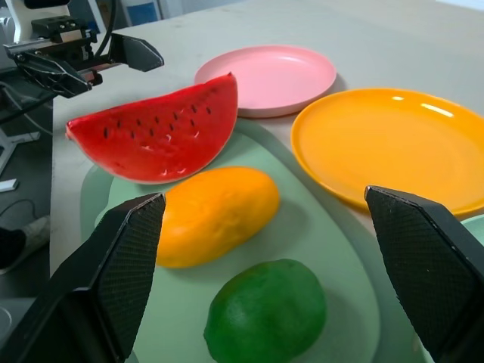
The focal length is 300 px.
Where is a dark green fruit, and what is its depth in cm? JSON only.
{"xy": [268, 313], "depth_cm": 14.2}
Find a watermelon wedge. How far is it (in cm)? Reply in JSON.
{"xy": [156, 140], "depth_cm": 25.5}
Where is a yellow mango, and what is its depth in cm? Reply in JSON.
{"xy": [217, 208], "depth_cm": 19.0}
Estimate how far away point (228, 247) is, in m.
0.191
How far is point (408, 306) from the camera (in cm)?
7.6
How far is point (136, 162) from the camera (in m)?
0.253
